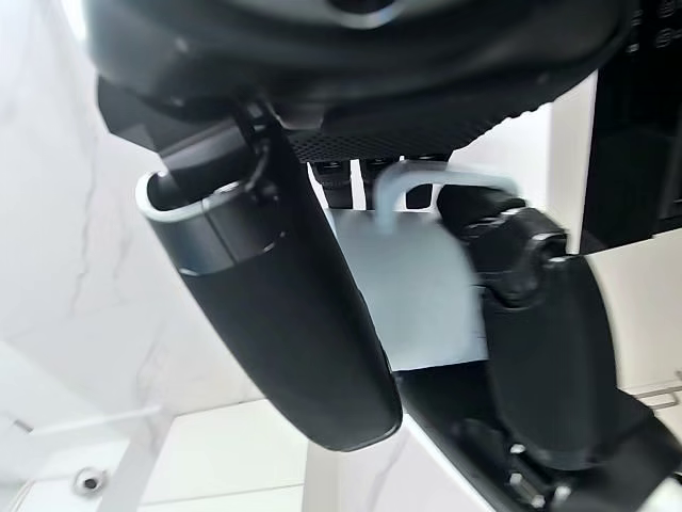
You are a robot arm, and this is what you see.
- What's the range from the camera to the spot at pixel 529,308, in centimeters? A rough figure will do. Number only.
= 10
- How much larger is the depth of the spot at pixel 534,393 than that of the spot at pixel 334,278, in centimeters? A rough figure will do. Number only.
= 3
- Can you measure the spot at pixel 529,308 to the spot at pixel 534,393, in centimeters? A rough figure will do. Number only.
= 3
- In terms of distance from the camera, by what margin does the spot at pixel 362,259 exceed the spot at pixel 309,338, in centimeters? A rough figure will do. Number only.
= 5
